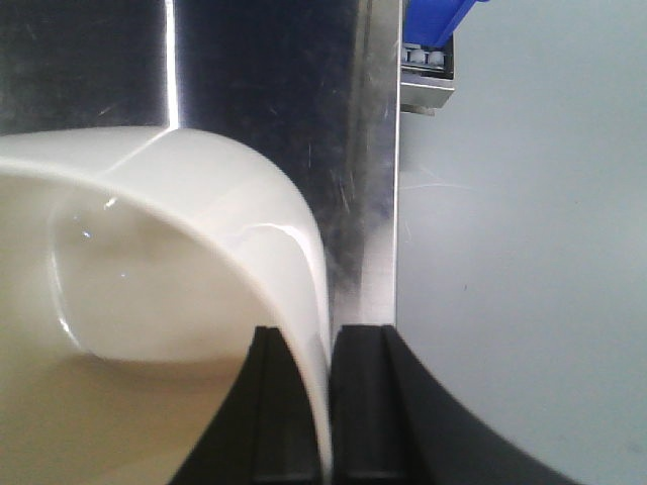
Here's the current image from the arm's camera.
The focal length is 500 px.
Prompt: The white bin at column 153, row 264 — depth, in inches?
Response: 7.0 inches

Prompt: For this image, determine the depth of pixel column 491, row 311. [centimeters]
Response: 95.6 centimeters

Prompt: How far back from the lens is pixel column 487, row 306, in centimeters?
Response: 95.8 centimeters

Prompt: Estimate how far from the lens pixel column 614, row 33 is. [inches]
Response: 43.3 inches

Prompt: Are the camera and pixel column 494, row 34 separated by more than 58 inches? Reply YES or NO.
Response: NO

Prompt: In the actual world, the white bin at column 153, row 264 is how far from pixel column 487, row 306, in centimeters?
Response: 87.7 centimeters

